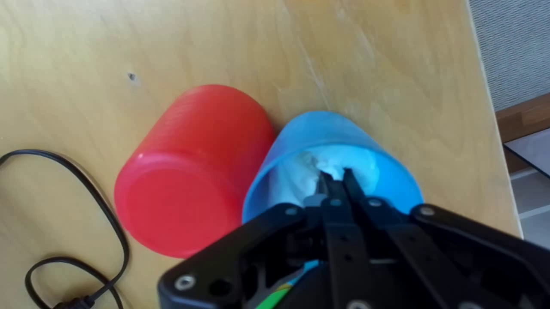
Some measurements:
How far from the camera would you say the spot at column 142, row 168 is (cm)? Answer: Depth: 12.7 cm.
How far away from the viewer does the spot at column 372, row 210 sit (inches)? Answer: Its depth is about 4.8 in.
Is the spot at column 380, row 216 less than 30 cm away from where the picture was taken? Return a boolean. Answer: true
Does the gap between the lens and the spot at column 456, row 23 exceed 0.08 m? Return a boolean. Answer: true
